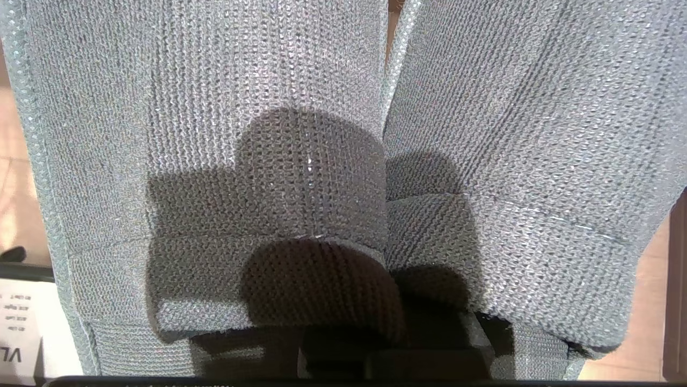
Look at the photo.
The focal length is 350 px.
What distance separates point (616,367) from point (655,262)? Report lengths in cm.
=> 20.0 cm
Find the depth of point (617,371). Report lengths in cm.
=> 58.4 cm
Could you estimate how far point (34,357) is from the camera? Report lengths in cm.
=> 33.3 cm
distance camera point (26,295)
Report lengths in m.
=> 0.332 m
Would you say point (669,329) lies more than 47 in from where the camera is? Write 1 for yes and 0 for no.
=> 0
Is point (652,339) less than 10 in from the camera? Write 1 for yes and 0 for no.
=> 0
